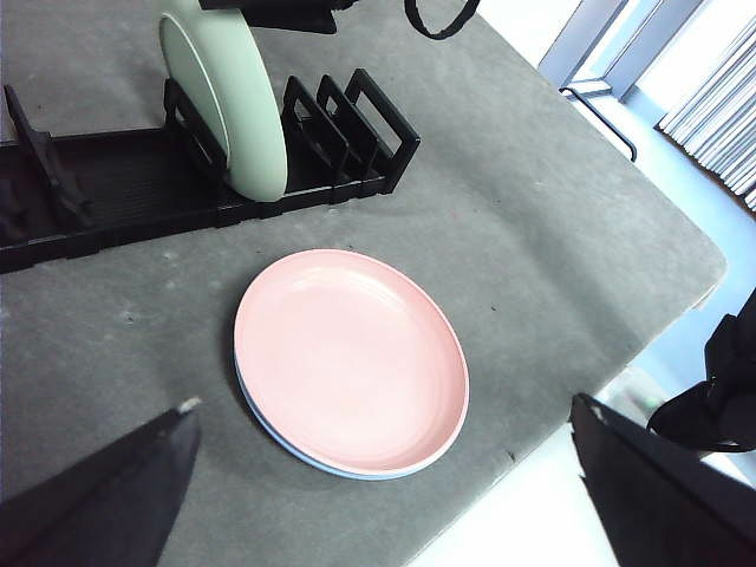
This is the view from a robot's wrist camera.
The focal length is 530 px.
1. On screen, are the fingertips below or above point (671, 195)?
In the image, the fingertips are below point (671, 195).
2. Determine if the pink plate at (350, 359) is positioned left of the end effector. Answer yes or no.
yes
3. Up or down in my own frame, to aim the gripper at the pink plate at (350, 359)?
It's down in the gripper's frame.
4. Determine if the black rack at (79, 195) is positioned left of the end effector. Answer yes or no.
yes
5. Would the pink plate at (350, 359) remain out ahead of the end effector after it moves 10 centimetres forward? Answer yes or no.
yes
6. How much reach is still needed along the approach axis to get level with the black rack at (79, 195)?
About 13.1 inches along the axis.
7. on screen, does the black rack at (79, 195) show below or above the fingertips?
In the frame, the black rack at (79, 195) is above the fingertips.
